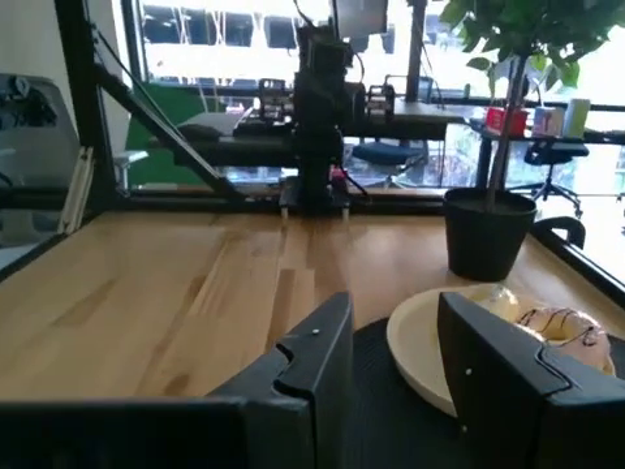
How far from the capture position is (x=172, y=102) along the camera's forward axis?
102.30 inches

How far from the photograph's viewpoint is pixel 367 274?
543 millimetres

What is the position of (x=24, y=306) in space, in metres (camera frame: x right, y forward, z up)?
(-0.299, 0.474, -0.076)

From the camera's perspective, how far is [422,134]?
1.061 metres

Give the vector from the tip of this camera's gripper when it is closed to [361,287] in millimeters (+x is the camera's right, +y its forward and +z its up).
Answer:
(37, 401, -45)

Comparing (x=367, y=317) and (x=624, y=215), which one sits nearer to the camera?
(x=367, y=317)

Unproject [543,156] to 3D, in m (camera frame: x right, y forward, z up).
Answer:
(1.880, 3.233, 0.632)

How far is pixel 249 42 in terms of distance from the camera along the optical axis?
3.330 metres

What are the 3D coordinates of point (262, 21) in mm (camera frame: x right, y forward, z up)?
(-372, 3276, 1626)

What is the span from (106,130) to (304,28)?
1.198 ft

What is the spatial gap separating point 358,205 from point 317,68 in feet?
0.906

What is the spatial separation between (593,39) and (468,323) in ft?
1.616

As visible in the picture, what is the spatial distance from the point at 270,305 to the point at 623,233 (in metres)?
3.600

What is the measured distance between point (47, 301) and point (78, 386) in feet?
0.542

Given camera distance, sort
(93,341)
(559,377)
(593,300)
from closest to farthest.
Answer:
(559,377), (93,341), (593,300)

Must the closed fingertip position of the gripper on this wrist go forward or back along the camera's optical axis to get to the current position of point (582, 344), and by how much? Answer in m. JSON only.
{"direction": "forward", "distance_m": 0.217}

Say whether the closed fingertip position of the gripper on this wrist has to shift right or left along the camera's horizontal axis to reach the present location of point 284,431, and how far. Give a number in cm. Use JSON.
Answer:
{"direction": "left", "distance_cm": 2.6}

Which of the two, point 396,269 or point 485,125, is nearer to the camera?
point 396,269

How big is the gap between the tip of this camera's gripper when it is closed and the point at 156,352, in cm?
34.1

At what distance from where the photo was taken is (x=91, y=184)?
2.401ft

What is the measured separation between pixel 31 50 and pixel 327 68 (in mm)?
2797

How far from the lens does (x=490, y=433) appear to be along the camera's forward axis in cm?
7.2

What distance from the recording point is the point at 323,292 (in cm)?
49.9

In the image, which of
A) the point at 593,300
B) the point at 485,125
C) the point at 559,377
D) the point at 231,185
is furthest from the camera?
the point at 485,125

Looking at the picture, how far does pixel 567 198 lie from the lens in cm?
344.3

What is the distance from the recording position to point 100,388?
0.355 m
